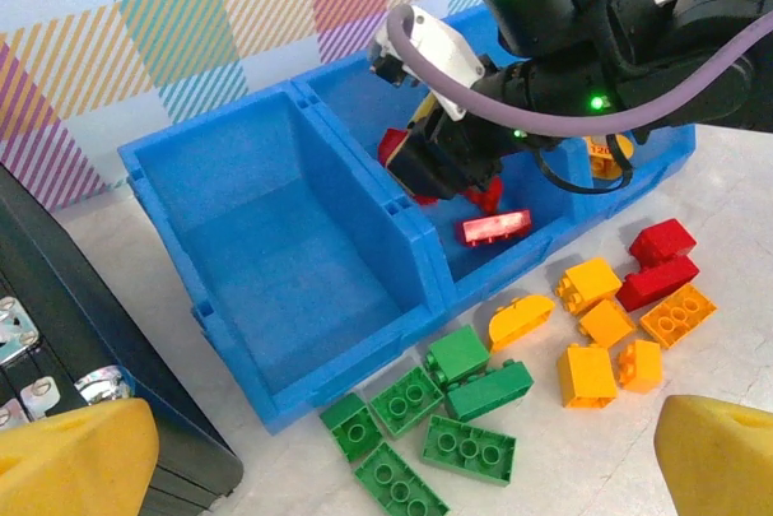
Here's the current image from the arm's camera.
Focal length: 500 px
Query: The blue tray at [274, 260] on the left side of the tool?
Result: yes
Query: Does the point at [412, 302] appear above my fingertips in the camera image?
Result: yes
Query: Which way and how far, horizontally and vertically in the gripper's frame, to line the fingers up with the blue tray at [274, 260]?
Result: 4.6 in left, then 5.9 in down
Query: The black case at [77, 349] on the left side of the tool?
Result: yes
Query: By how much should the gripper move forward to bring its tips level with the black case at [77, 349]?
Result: 3.4 in
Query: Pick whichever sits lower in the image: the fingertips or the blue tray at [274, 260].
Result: the fingertips
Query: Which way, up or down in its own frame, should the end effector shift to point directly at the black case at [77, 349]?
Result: down
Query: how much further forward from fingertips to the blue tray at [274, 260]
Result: 13.3 in
